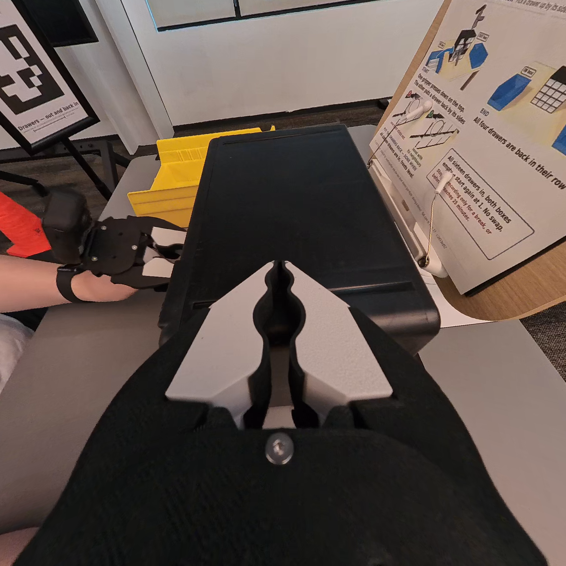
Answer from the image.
Pixel [23, 240] to pixel [463, 404], how far, in meters? No need to be exact. Answer: 2.3 m
distance camera pixel [463, 404]
I need it in meters. No need to be exact. Answer: 0.3 m
Which is the closer of the two, pixel [105, 44] or pixel [541, 180]? Answer: pixel [541, 180]
What is the distance between the camera and pixel [420, 8], in meters? No need to be exact. Answer: 2.1 m
Which of pixel [446, 130] and pixel [296, 124] is the camera farther from? Answer: pixel [296, 124]
In this picture, how far from the camera is pixel [23, 240], in meters? No need to be exact. Answer: 1.5 m
